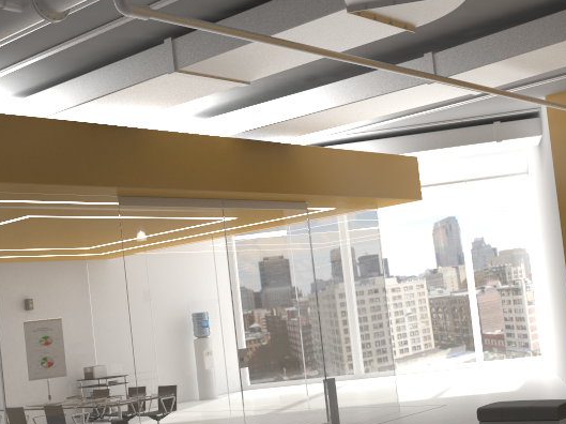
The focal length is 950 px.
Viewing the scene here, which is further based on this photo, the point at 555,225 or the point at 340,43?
the point at 555,225

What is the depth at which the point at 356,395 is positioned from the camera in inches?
549

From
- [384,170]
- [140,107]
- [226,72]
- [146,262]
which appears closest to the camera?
[226,72]

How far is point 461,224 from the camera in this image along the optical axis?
22.1 metres

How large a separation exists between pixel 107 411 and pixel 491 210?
13510 millimetres

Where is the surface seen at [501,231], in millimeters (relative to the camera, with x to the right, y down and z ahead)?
(5082, 461, 21914)

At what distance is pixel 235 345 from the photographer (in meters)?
12.2

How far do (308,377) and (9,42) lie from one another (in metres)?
6.38

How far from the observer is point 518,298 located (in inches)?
854

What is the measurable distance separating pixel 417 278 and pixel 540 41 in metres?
13.2

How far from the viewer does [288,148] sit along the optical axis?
42.1ft

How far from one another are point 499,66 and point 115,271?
15.9 feet

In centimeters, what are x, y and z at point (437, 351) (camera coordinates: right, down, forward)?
(361, 327, 2197)

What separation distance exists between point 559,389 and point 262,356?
220 inches

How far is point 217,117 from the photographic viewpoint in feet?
40.6

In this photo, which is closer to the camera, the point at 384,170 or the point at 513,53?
the point at 513,53

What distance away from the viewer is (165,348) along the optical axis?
37.2 feet

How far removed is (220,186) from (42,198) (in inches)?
90.4

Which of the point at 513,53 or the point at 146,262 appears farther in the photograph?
the point at 146,262

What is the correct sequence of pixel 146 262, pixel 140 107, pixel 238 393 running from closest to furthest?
pixel 140 107, pixel 146 262, pixel 238 393

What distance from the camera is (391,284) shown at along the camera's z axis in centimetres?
2232

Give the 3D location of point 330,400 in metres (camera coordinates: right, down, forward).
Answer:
(0.67, 2.71, 13.46)

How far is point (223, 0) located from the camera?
8.50 m
